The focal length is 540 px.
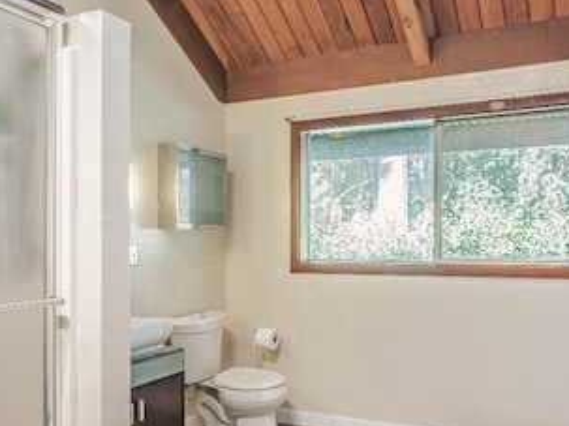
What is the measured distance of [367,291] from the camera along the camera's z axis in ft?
11.0

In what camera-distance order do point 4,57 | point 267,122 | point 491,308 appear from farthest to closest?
1. point 267,122
2. point 491,308
3. point 4,57

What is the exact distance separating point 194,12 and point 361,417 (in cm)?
277

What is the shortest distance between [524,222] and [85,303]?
2386mm

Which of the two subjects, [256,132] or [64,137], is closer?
[64,137]

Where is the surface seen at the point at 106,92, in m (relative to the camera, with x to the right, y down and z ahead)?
(-0.56, -0.38, 1.77)

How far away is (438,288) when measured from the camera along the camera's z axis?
3141 mm

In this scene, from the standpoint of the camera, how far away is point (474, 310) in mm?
3032

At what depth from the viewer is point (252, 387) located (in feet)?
9.95

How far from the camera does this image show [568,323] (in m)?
2.79

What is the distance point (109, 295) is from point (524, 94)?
2435mm

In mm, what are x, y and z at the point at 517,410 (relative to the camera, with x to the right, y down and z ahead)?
(1315, 1110, 2893)

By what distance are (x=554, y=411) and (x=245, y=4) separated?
295 cm

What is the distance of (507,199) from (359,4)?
1.43m

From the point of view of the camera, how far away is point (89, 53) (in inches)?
69.5

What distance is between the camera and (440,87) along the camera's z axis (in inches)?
126

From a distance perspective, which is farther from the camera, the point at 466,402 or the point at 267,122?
the point at 267,122

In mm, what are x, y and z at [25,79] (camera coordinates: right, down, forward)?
(-769, -396, 1695)

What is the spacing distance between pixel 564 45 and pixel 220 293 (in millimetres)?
2625

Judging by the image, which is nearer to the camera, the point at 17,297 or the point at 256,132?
the point at 17,297

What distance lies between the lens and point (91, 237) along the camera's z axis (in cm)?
174

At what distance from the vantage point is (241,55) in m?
3.73

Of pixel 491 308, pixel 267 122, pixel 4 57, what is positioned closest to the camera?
pixel 4 57
